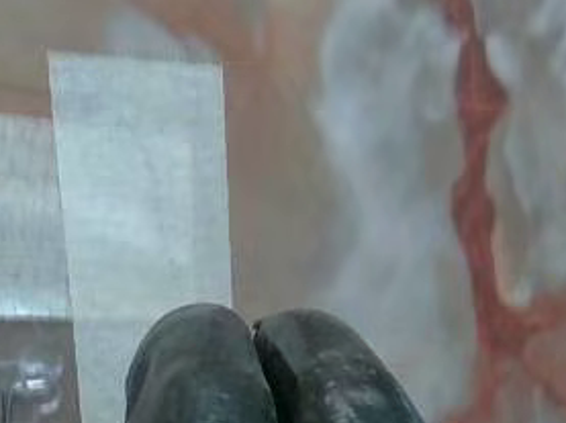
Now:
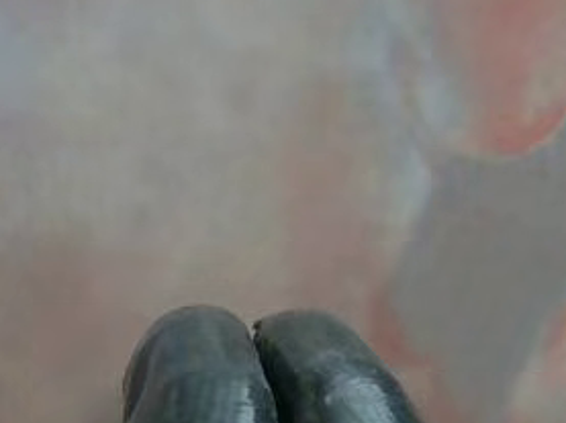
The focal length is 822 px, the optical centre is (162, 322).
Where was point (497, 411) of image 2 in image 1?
[258, 10]
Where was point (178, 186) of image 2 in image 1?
out of view
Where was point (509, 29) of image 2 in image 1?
out of view
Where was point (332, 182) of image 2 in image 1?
out of view
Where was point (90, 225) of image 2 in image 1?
out of view
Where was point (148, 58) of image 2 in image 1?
out of view
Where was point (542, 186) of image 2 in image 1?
out of view
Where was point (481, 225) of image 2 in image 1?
out of view
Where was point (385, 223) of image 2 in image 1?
out of view
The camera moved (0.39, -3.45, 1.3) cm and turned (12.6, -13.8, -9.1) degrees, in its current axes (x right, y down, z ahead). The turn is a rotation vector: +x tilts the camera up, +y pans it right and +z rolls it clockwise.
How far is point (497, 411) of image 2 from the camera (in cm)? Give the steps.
Same point in image 1: (258, 10)
Lens distortion: small
Corrected for the turn = (258, 10) rotated by (-12.6, 13.8, 9.1) degrees = (493, 225)
Shift in y = 225 - 411 = -186 px
Pixels from centre = 225 - 322 = -97 px
Depth = (focal length · move down - pixels from centre · move ahead) / shift = (822 · (-3.45) - (-97) · 1.3) / (-186) = (-2835.9 - (-126.1)) / (-186) = -2709.8 / (-186) = 14.6 cm
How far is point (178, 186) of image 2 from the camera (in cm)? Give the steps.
Same point in image 1: out of view, so can't triangulate
Estimated depth ≈ 13.1 cm
